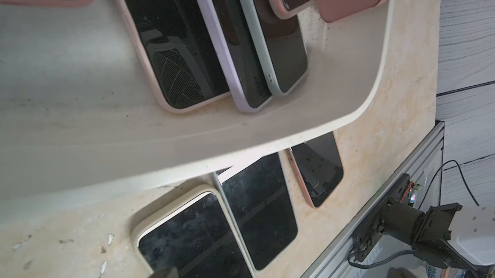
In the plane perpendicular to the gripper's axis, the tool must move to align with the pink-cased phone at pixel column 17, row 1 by 12.7 centimeters to the left and 9.4 centimeters up.
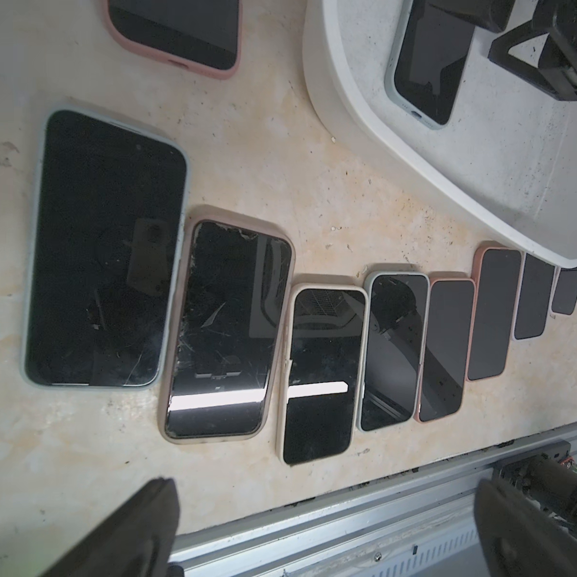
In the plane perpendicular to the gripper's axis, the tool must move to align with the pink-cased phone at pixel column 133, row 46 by 10.4 centimeters to the left and 12.8 centimeters up.
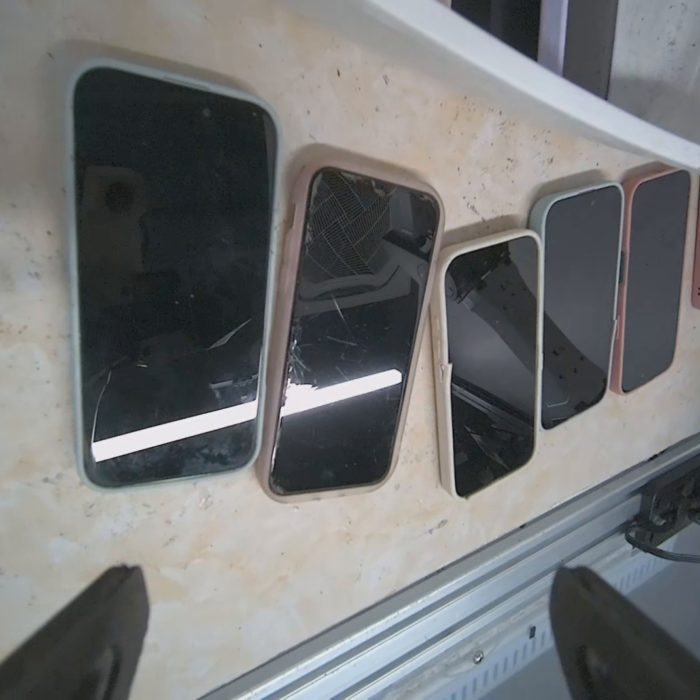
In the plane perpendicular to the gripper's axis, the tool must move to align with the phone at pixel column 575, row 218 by 14.6 centimeters to the right and 2.4 centimeters up.
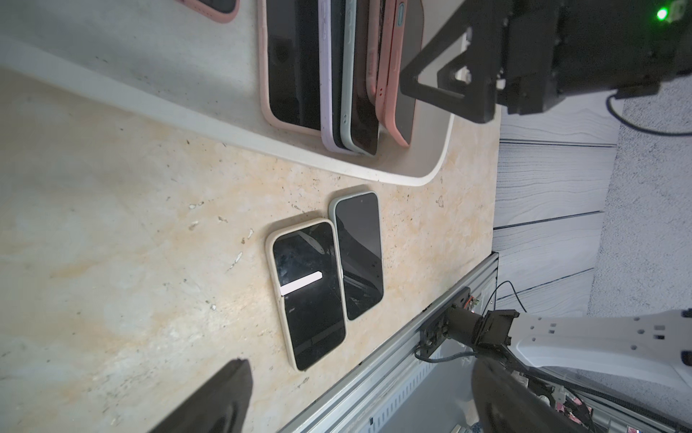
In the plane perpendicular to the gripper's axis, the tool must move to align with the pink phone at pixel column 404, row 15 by 4.7 centimeters to the right and 15.1 centimeters up.
